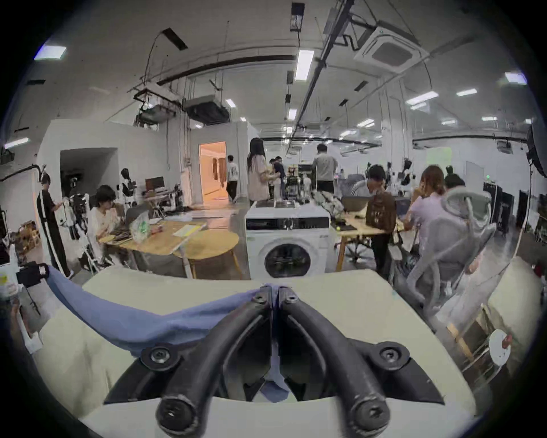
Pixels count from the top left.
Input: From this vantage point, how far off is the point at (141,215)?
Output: ~3.0 ft.
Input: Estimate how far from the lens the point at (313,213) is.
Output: ~3.6 ft.
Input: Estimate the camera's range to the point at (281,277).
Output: ~4.0 ft.
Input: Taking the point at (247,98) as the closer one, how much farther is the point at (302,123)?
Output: ~3.9 ft.
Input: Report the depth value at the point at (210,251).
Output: ~4.8 ft.
